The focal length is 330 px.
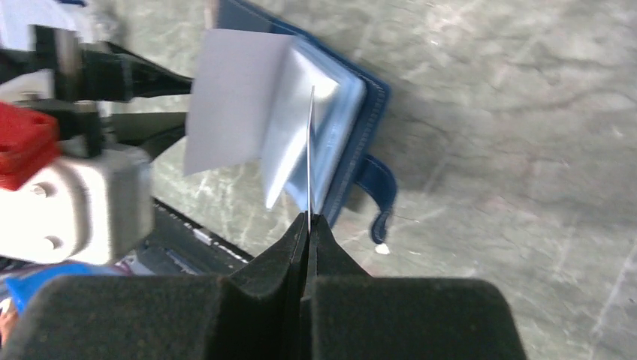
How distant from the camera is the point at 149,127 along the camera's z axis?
0.21 metres

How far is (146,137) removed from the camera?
0.20 meters

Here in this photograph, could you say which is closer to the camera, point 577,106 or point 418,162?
point 577,106

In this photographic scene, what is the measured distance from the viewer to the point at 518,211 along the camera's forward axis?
0.17m

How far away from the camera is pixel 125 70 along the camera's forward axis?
0.499 feet

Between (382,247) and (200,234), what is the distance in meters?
0.23

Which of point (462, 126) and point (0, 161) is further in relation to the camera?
point (462, 126)

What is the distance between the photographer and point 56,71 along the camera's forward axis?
0.14m

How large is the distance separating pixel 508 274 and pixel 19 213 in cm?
21.8

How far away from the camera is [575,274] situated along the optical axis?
0.16 m

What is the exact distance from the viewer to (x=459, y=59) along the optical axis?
0.523 feet

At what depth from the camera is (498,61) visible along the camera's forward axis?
15.0 cm

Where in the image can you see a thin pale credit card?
[309,150]

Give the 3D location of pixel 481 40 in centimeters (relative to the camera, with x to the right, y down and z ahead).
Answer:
(7.4, -6.5, 15.1)

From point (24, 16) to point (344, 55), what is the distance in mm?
386

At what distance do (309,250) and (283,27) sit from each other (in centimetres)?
16.4

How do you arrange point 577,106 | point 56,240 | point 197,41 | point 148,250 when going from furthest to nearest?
point 148,250 → point 197,41 → point 577,106 → point 56,240

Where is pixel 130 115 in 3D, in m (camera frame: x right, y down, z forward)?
(-0.137, -0.044, 0.229)
